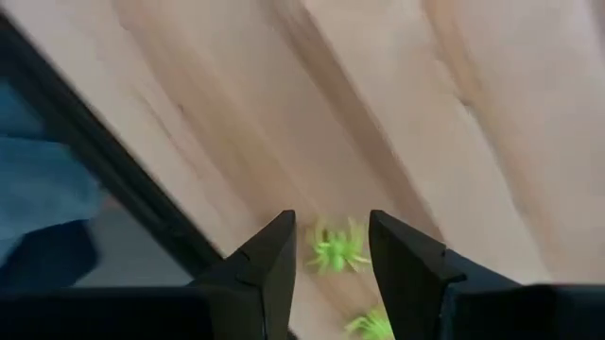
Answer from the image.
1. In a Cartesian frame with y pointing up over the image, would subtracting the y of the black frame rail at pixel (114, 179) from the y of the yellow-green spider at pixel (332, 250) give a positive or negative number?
Negative
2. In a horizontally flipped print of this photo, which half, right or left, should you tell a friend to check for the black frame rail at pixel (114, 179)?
Right
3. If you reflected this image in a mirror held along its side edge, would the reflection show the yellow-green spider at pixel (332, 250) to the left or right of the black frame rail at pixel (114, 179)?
Left
